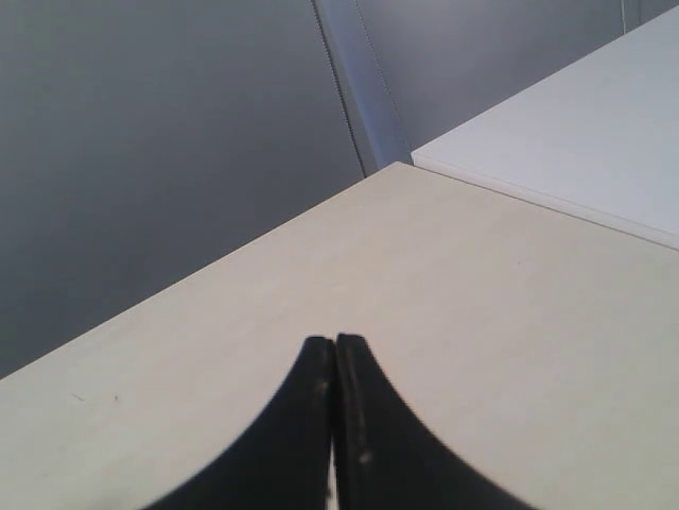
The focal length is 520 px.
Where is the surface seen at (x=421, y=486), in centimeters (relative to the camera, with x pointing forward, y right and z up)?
(6.4, 1.0, -3.1)

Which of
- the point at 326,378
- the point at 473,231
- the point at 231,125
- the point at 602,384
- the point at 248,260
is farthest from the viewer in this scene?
the point at 231,125

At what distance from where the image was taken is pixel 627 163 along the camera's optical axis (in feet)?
1.772

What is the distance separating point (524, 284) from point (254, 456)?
15.92 inches

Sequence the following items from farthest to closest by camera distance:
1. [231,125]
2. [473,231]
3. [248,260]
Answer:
[231,125] → [248,260] → [473,231]

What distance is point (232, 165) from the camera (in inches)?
36.77

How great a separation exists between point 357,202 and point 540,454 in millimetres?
431

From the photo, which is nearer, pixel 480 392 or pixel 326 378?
pixel 326 378

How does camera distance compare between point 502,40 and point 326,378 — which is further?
point 502,40

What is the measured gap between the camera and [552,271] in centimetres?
44.1

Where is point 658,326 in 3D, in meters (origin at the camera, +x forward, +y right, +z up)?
(0.356, 0.216, -0.063)

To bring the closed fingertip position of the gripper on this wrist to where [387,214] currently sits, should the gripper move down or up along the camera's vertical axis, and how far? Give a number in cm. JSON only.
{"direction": "up", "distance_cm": 5.5}

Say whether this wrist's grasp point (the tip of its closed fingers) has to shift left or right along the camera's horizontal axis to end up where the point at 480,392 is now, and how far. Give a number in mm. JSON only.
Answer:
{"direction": "right", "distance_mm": 98}

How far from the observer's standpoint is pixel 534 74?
1.123 meters

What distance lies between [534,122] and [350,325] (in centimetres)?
41.6

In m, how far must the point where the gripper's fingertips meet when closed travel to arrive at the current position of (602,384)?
0.277

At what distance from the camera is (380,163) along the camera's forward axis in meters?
1.056

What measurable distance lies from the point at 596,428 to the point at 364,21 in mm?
803

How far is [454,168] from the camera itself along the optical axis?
0.677 meters

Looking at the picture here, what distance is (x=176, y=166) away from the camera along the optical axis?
2.938 feet

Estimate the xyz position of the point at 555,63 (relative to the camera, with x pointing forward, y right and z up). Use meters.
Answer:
(1.135, 0.468, 0.366)

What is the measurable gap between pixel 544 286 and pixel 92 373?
45.8cm

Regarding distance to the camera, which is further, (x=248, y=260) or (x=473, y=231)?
(x=248, y=260)

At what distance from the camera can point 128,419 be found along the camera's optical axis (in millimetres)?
470

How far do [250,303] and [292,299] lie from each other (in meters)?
0.051

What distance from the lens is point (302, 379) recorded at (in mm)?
94

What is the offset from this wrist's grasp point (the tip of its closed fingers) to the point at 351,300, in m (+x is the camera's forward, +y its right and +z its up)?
(0.385, 0.014, -0.033)
